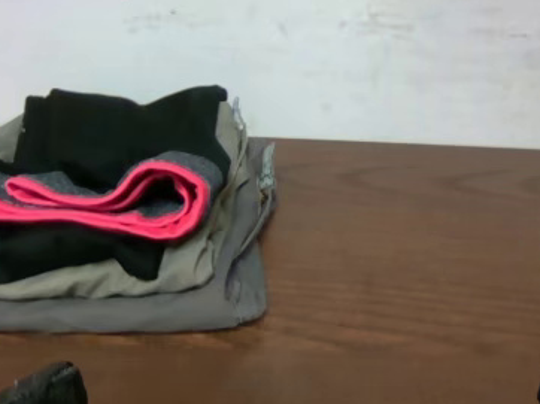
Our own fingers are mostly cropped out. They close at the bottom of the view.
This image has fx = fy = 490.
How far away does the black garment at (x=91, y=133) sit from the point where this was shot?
~39.8 cm

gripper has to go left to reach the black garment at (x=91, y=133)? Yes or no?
yes

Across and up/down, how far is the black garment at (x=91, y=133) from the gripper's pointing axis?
18.6 cm left and 4.4 cm down

